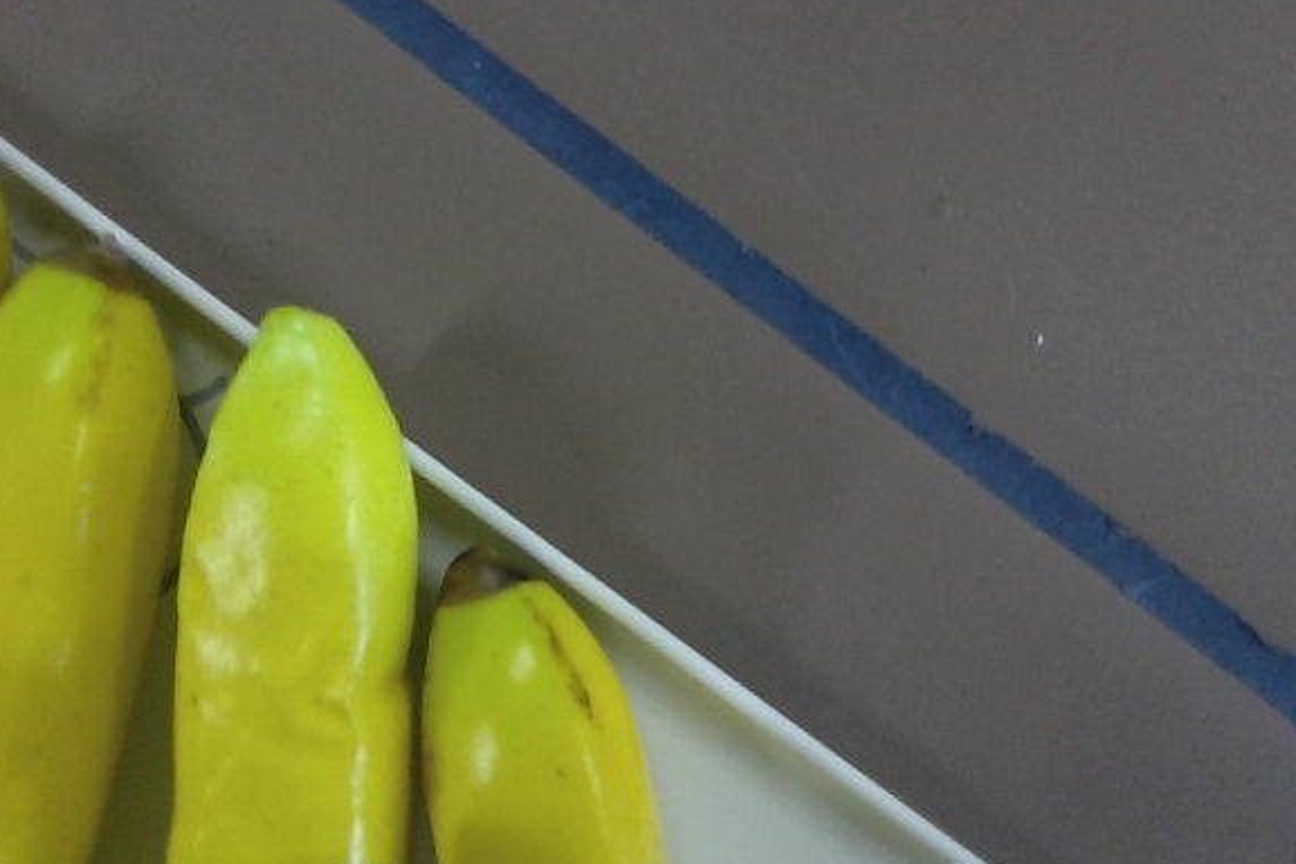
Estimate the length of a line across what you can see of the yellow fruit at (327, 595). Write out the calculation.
Physical size ≈ 3.4 cm
Edge pixels: (181, 590), (414, 599)
Size in pixels = √((414 − 181)² + (599 − 590)²) = 233 px
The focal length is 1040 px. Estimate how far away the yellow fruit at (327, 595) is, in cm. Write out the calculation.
Depth = focal length × physical size / size in pixels = 1040 × 3.4 / 233 = 15.2 cm
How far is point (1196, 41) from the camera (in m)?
0.197
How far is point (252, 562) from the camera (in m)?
0.153
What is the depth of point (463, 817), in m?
0.151
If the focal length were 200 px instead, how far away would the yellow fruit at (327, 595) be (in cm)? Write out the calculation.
Depth = focal length × physical size / size in pixels = 200 × 3.4 / 233 = 2.9 cm
